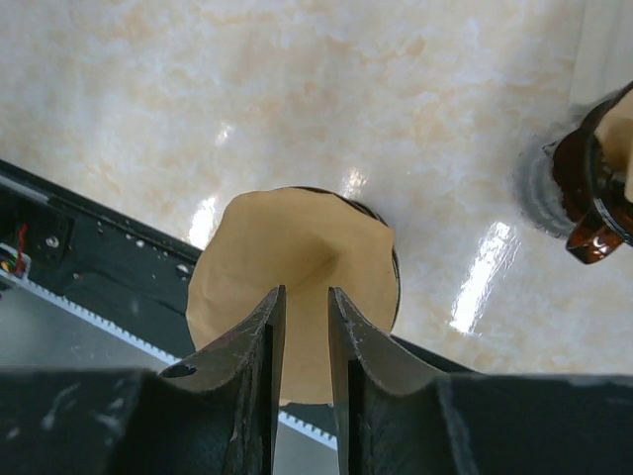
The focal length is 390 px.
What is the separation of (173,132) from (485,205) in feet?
1.137

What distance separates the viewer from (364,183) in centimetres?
39.9

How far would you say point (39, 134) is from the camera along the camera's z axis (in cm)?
48.6

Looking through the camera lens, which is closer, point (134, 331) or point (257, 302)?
point (257, 302)

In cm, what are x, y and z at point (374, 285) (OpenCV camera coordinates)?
(2.5, 1.9, 16.9)

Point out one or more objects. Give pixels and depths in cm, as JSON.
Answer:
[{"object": "filter", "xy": [296, 242], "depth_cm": 16.6}]

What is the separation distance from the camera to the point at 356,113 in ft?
1.291

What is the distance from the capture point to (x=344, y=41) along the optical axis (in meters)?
0.389

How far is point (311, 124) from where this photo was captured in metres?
0.405

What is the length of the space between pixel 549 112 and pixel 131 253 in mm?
475

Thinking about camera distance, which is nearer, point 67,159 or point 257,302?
point 257,302

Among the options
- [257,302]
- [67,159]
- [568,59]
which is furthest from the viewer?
[67,159]

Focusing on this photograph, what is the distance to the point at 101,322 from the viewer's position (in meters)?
0.486

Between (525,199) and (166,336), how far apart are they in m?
0.415

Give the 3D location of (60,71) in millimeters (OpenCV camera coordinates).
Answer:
(-313, -207, 469)

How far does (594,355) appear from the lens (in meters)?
0.365

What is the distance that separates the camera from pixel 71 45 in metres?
0.462

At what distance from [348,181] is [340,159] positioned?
0.94 inches
